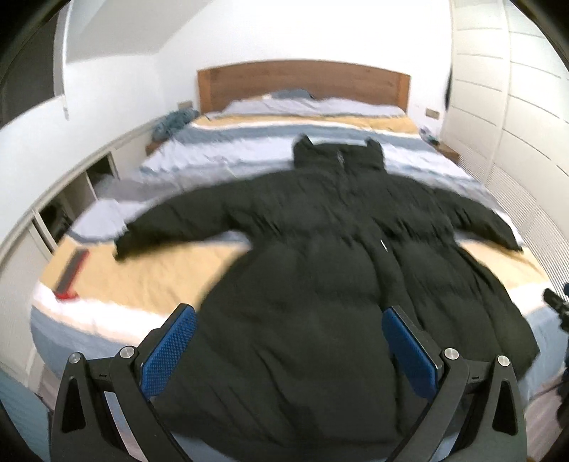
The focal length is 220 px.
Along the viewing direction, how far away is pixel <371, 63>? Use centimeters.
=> 123.1 cm
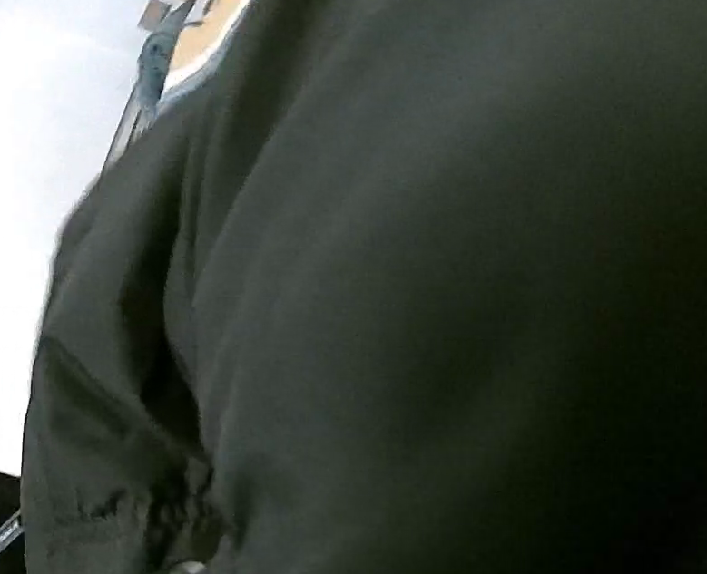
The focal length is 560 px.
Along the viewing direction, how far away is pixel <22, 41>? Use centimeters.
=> 165.7 cm
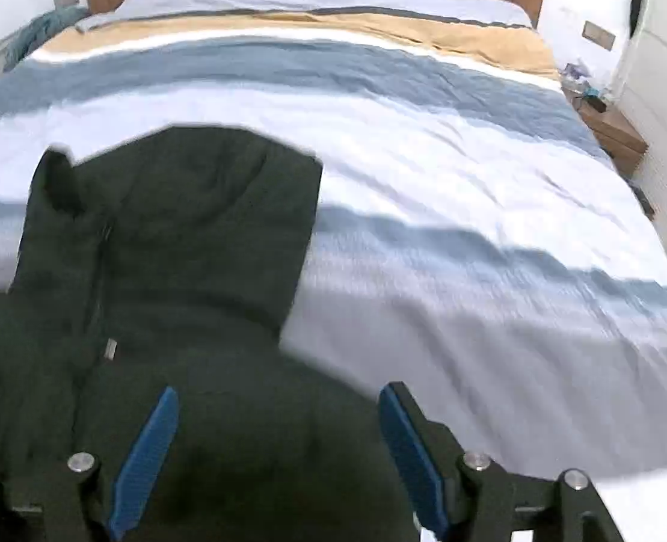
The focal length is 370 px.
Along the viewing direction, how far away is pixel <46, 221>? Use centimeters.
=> 26.1 cm
